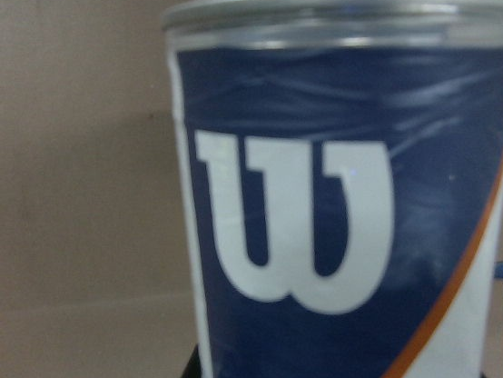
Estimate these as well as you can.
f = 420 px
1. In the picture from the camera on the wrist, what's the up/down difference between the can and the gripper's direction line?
3.4 in up
